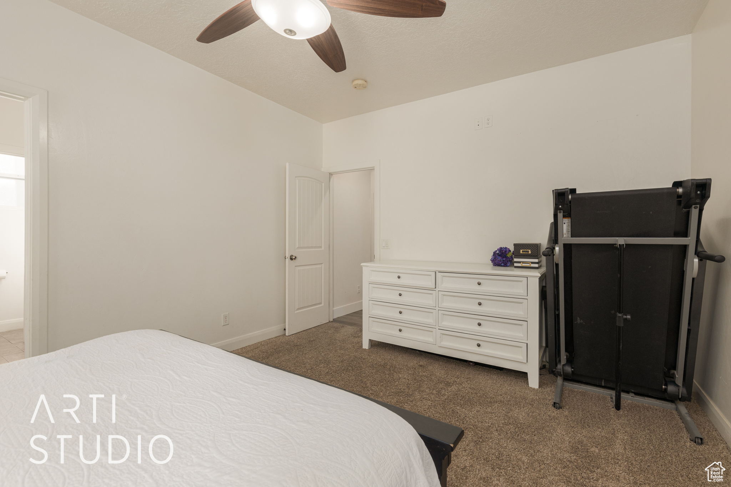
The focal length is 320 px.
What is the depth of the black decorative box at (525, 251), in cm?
276.8
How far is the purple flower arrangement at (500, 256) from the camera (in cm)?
290.0
